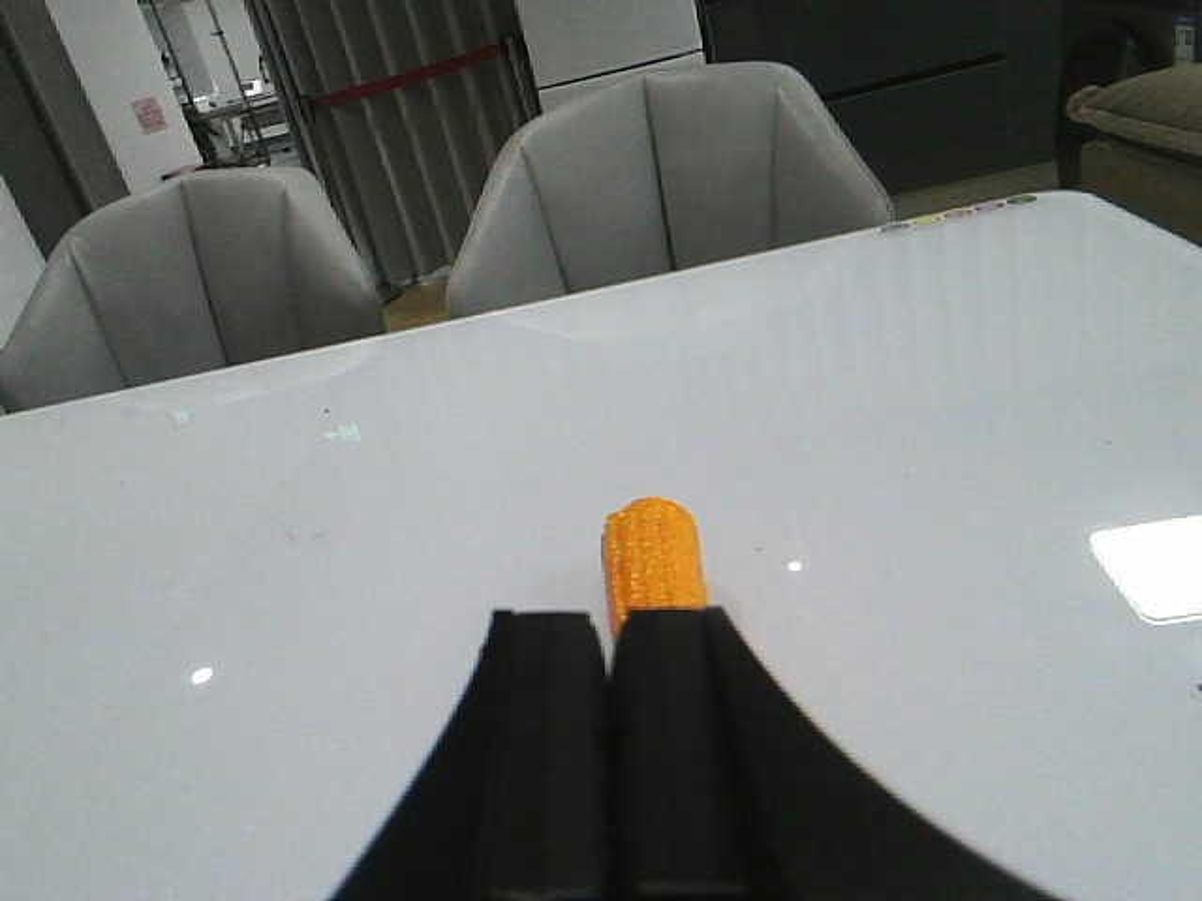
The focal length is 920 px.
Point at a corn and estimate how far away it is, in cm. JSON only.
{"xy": [654, 558], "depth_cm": 38.9}
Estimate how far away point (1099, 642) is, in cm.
34.9
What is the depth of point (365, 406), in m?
0.754
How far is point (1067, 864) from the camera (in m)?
0.276
